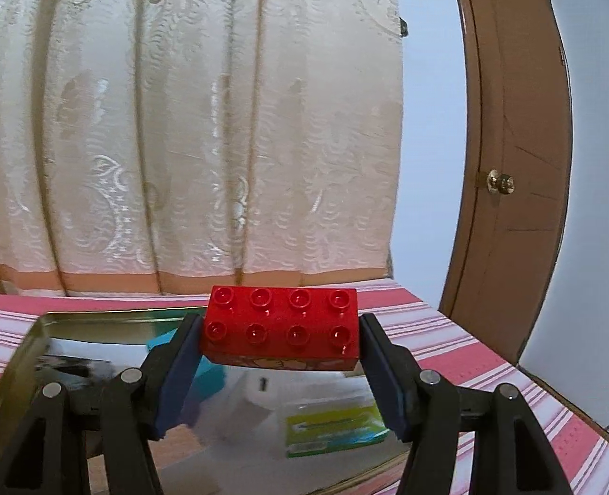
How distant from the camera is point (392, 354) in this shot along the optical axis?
3.41 inches

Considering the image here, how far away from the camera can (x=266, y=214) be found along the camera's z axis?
37.3 centimetres

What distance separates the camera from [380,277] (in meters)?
0.504

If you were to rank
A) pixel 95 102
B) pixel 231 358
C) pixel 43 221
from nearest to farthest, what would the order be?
pixel 231 358 < pixel 95 102 < pixel 43 221

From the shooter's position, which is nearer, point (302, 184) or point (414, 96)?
point (302, 184)

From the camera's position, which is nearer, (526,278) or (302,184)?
(302,184)

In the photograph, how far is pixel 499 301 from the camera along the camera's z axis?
0.794m

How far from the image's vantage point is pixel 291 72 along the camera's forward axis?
31.0 centimetres

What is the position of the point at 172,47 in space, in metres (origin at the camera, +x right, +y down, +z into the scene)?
(-0.162, -0.257, 0.277)

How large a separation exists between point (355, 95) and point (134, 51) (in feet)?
0.970

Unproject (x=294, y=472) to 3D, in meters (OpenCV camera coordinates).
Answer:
(-0.003, 0.146, 0.147)

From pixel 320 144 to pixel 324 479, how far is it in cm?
36.2

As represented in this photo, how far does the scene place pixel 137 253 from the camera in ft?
1.116

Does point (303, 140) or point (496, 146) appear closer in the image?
point (303, 140)

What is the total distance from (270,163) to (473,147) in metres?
0.519

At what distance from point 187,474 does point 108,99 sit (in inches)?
14.96

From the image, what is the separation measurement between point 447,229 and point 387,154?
0.309m

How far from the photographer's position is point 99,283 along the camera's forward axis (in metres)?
0.334

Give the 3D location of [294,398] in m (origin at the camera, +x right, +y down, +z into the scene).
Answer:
(-0.004, 0.090, 0.156)

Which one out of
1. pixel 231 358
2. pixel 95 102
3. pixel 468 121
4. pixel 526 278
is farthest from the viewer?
pixel 526 278

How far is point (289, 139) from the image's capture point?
34.5 centimetres

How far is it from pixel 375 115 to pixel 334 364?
368 millimetres

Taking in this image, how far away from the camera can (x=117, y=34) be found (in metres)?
0.222
